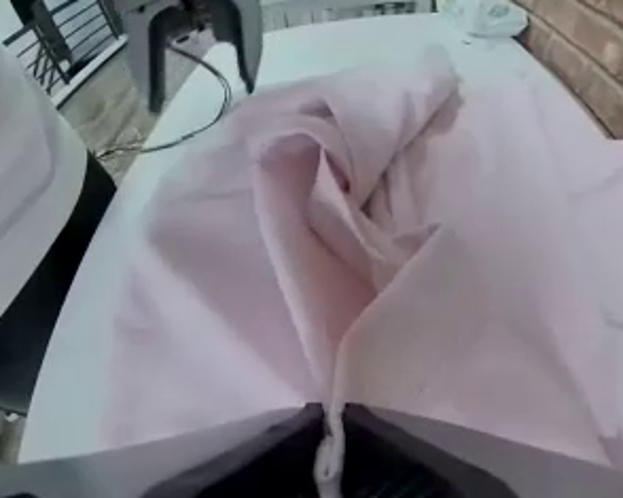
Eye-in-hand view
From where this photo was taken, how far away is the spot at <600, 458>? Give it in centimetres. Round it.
about 12cm
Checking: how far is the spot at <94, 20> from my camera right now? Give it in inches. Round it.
about 129in
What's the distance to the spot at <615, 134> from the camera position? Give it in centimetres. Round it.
about 28cm
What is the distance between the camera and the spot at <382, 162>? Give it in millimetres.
about 261mm
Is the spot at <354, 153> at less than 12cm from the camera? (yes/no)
no
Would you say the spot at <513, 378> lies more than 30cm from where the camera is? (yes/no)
no
